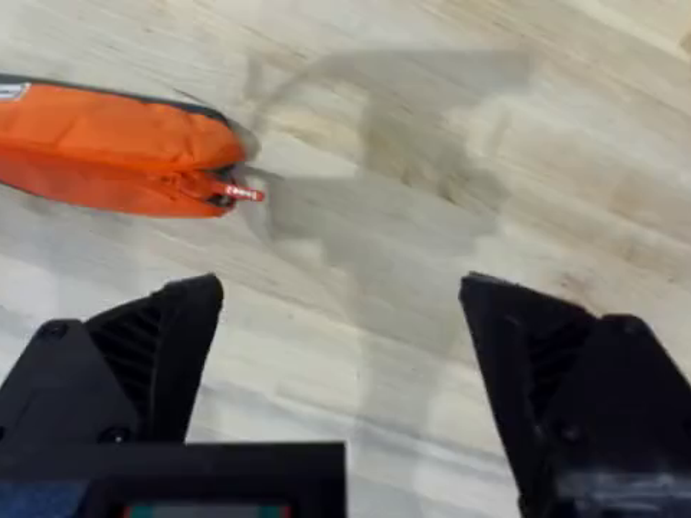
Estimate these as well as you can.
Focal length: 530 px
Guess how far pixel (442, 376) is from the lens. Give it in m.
~0.501 meters
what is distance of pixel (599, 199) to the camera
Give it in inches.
~18.3 inches
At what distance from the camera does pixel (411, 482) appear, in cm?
~52.9 centimeters
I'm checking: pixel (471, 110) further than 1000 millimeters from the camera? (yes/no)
no
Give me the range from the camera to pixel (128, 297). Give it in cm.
~45.7 centimeters
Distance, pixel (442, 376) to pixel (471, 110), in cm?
~24.4 centimeters
